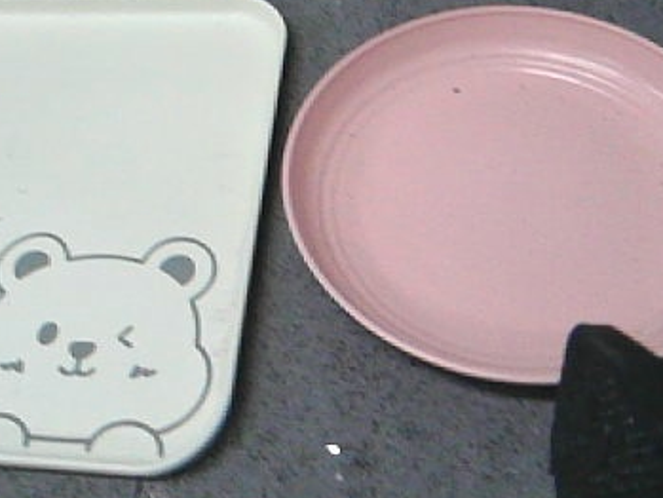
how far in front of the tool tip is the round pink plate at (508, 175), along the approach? roughly 0.301 meters
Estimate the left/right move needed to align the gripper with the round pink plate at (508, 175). right by 0.112 meters
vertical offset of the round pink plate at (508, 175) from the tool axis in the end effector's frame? down by 0.094 meters
